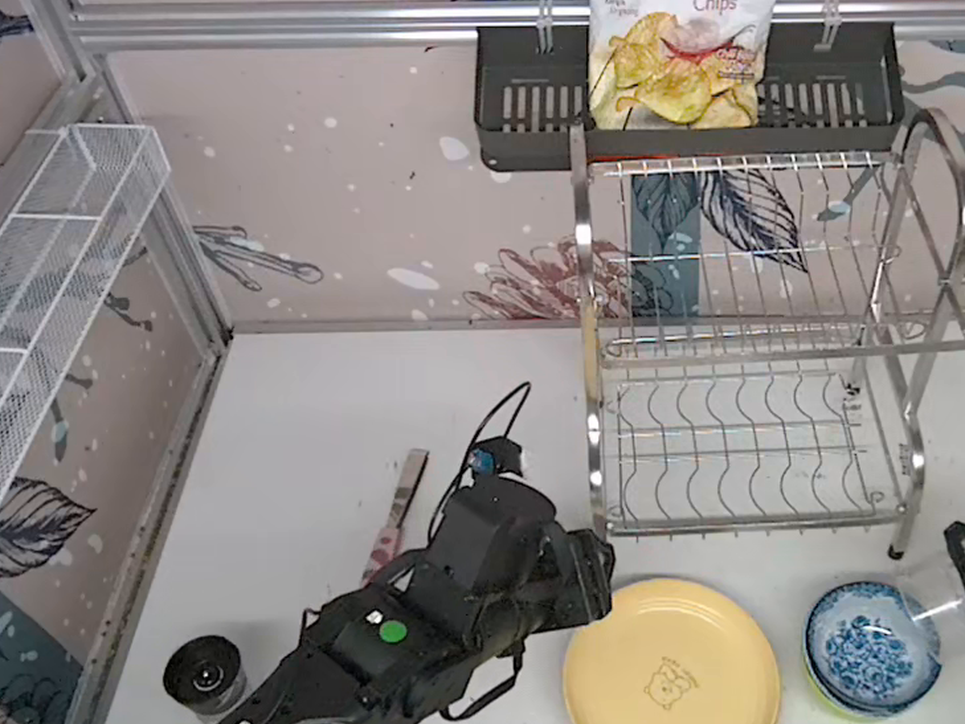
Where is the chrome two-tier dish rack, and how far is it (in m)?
(765, 367), 1.119 m
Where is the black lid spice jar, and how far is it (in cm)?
(192, 666), 81.6 cm
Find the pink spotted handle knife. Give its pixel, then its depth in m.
(411, 474), 1.077 m
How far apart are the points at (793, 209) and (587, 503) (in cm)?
47.0
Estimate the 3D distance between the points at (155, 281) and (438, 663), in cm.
82.9
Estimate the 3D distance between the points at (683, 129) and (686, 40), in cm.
7.9
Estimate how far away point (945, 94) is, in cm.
104.1
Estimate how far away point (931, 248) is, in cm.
84.3
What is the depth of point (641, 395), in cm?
109.6
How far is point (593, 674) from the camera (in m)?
0.908
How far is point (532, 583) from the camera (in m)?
0.680
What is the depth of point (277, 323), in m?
1.270
